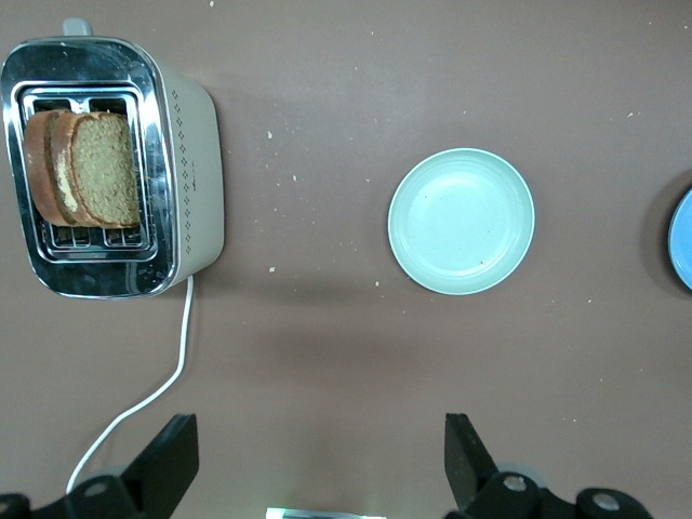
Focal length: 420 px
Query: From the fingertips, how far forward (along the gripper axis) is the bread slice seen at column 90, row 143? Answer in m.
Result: 0.215m
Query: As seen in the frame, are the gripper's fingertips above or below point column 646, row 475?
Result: above
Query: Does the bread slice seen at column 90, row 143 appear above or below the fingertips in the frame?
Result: above
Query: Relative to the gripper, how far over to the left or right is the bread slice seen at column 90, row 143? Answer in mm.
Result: 218mm to the left
